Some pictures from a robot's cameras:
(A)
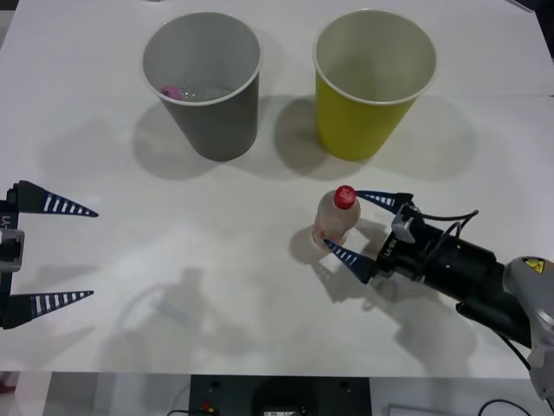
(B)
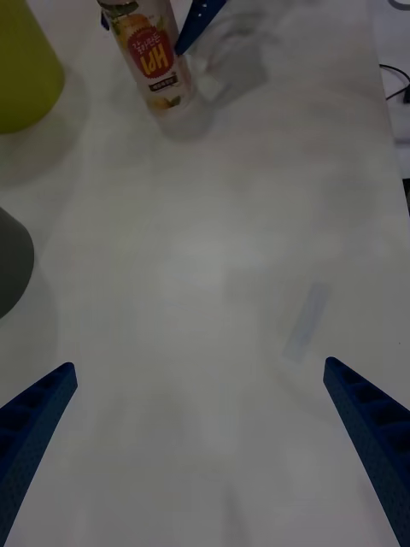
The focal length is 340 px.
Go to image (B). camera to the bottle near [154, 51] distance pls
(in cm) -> 35.3 cm
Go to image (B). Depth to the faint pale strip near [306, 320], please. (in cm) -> 33.1 cm
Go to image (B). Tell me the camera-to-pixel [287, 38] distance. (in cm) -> 44.0 cm
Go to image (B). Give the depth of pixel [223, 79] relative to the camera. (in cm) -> 44.1 cm
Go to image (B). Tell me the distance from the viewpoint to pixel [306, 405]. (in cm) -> 30.7 cm
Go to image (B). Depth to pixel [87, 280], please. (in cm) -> 39.8 cm
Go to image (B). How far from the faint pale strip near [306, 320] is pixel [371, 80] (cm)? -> 29.9 cm
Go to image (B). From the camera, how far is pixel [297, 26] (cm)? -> 44.3 cm
